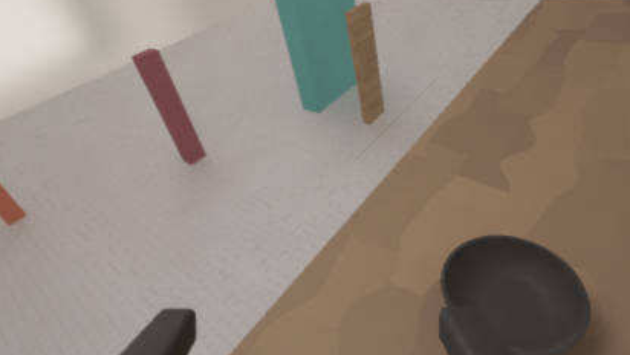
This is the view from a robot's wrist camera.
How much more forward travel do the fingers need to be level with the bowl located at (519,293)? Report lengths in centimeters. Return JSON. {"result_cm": 19.8}
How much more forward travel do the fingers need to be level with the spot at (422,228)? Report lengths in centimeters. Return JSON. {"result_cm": 28.1}
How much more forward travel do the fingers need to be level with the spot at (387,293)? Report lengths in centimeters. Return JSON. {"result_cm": 22.6}
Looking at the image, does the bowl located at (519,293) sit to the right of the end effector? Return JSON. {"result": true}
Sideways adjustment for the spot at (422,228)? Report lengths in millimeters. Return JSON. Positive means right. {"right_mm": 107}
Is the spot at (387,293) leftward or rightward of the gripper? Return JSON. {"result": "right"}
